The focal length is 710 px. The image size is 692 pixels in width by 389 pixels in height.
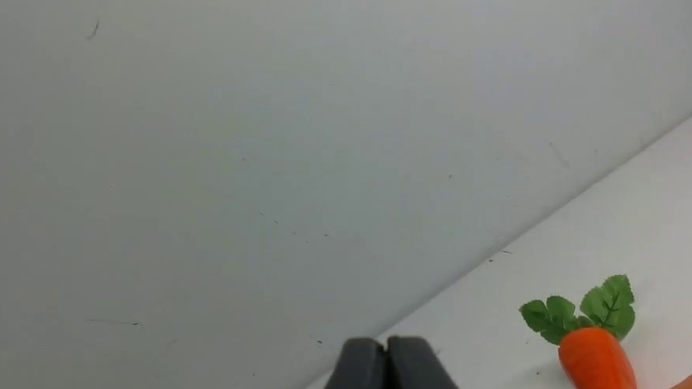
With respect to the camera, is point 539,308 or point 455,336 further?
point 455,336

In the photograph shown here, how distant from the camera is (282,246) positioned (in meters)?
0.78

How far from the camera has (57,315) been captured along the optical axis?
0.79 metres

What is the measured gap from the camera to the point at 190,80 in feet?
2.40

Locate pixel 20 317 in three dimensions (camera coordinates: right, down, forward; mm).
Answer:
(-357, 135, 792)

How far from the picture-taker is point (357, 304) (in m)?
0.81

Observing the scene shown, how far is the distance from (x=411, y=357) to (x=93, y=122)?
0.69 m

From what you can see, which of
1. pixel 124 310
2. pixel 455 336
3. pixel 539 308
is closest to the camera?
pixel 539 308

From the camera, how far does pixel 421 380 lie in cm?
9.8

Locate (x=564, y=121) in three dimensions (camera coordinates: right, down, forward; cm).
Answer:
(23.1, -7.7, 75.1)

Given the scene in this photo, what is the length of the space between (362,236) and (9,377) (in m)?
0.43

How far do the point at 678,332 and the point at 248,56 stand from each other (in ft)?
1.55

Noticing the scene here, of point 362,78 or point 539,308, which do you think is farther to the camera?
point 362,78

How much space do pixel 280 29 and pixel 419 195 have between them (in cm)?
22.7

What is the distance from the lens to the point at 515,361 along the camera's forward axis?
566mm

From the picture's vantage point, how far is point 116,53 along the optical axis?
2.365 feet

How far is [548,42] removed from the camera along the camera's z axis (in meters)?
0.73

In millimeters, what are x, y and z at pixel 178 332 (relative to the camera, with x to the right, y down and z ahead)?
(-189, 155, 807)

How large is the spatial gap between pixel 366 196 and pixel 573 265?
232 mm

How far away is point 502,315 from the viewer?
0.65 meters

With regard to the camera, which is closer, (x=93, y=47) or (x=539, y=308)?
(x=539, y=308)

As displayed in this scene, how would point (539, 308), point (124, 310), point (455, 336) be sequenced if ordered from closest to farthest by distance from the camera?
point (539, 308) → point (455, 336) → point (124, 310)

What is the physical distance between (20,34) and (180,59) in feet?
0.50
